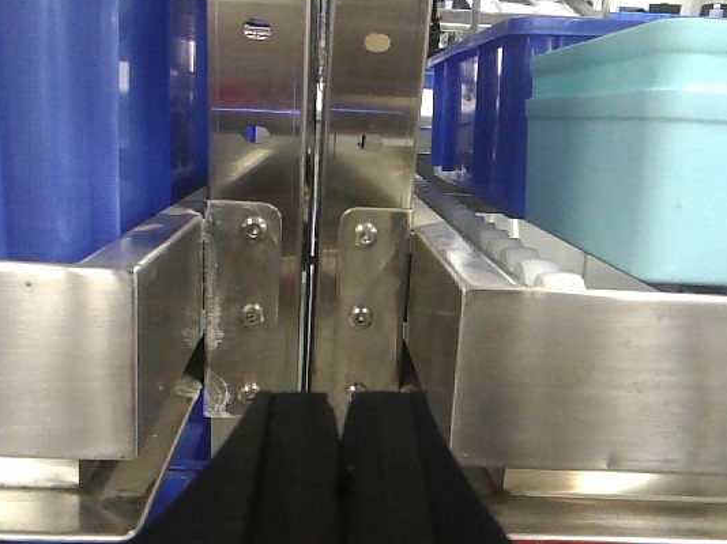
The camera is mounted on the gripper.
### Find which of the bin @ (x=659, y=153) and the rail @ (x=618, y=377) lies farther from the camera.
bin

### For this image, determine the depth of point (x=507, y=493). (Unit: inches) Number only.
10.8

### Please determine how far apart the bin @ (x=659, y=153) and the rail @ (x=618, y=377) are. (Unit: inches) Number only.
5.3

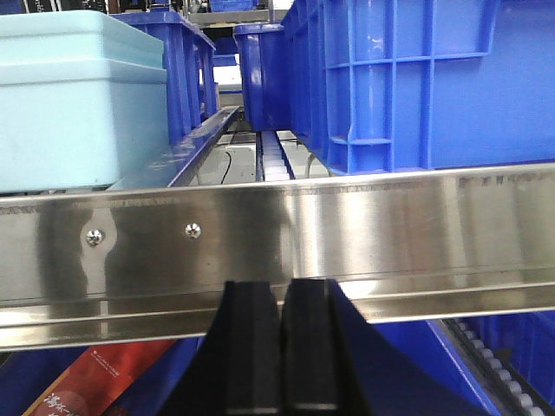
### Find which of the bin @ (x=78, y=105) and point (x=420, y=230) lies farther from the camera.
bin @ (x=78, y=105)

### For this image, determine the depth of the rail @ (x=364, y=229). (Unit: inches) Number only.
10.3

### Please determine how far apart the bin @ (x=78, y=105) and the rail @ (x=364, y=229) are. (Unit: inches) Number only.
9.2

